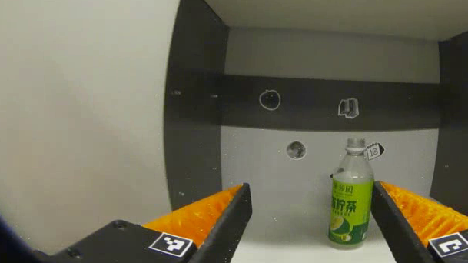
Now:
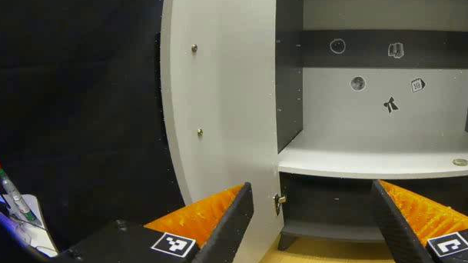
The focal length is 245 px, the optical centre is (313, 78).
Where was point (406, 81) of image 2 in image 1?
[359, 146]
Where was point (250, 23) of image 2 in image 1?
[106, 65]
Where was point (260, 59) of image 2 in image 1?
[127, 137]
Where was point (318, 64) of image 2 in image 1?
[242, 122]
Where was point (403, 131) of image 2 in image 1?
hidden
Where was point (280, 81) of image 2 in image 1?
[178, 159]
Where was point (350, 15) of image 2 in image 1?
[288, 57]
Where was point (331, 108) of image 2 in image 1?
[258, 182]
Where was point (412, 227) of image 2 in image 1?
on the gripper
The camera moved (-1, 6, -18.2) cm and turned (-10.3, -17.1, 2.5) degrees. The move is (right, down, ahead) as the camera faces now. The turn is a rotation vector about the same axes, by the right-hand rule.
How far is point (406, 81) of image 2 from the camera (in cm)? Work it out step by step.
Match in image 1: (359, 146)
Lens distortion: too large to triangulate
Depth by eye: about 63.2 cm
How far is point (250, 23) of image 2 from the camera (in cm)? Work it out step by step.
Match in image 1: (106, 65)
Lens distortion: too large to triangulate
Depth by eye: about 33.9 cm
